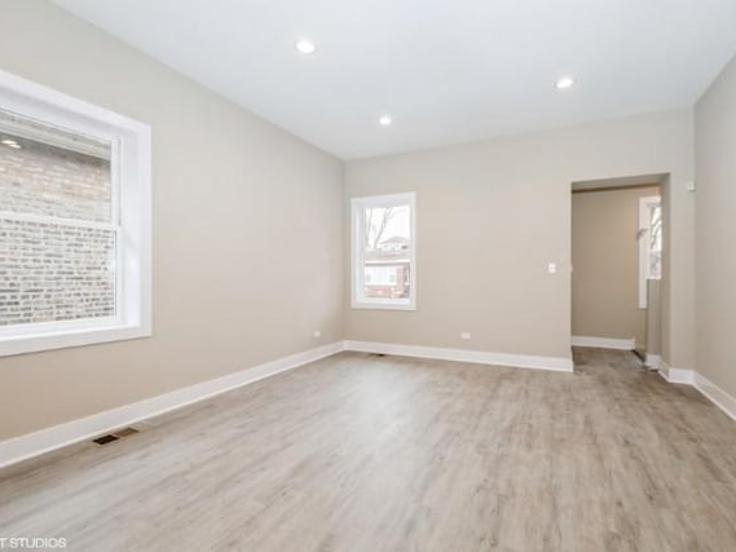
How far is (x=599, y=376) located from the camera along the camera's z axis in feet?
13.6

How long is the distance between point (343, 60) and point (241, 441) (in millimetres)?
3077

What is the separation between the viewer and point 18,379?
232 centimetres

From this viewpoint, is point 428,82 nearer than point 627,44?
No

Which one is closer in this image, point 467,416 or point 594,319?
point 467,416

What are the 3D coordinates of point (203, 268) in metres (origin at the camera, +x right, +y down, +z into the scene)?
(-1.55, -0.07, 3.52)

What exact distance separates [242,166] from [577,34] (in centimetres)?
321

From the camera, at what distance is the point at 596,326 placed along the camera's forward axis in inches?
230

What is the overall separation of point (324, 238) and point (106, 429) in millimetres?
3326

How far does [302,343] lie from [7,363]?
9.52ft

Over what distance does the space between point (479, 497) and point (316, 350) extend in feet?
11.3

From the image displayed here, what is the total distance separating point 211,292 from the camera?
3.59 metres

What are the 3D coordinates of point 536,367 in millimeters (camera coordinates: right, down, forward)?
(2082, 1136, 4511)

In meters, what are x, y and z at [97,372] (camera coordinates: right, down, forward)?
(-1.96, 0.70, 2.72)

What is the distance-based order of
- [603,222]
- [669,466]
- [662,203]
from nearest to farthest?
1. [669,466]
2. [662,203]
3. [603,222]

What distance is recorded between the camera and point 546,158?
4501 millimetres

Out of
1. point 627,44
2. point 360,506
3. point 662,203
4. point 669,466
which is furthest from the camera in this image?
point 662,203

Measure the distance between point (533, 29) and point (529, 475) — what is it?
301 centimetres

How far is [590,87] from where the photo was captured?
3.46 meters

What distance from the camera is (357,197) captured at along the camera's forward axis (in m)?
5.68

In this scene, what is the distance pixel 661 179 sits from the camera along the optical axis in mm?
4207

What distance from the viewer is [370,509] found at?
1811mm

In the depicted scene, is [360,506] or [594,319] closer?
[360,506]
